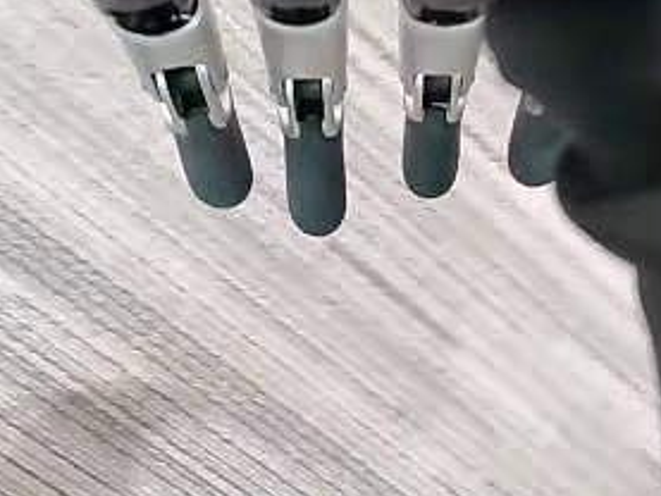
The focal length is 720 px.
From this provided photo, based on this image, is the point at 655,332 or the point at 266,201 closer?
the point at 655,332

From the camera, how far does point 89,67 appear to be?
1.574ft

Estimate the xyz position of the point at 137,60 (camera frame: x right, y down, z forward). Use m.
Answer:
(-0.035, -0.034, 0.137)

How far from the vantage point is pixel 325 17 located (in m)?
0.125

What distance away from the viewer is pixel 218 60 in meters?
0.142

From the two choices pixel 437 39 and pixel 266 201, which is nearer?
pixel 437 39

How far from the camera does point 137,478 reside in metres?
0.419

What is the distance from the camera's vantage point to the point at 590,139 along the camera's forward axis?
0.175ft

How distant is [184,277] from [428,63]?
355mm

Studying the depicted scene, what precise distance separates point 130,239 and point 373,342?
177mm

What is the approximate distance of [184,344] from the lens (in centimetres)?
45.3

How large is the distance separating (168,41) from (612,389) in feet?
1.767

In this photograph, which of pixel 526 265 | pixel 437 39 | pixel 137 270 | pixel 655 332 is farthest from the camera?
pixel 526 265

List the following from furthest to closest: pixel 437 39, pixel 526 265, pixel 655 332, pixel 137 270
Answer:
pixel 526 265
pixel 137 270
pixel 437 39
pixel 655 332

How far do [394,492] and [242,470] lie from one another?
10.9 cm

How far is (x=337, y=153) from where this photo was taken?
6.27 inches

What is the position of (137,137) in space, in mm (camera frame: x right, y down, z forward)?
(-123, -70, 479)

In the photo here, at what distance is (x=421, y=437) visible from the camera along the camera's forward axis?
1.629 feet

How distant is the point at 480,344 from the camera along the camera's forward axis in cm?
53.7

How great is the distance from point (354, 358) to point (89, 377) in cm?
17.3

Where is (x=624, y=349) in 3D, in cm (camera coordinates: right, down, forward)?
(24.9, 8.6, 59.6)

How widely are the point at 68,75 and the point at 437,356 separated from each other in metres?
0.310

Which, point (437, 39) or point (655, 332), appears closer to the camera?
point (655, 332)
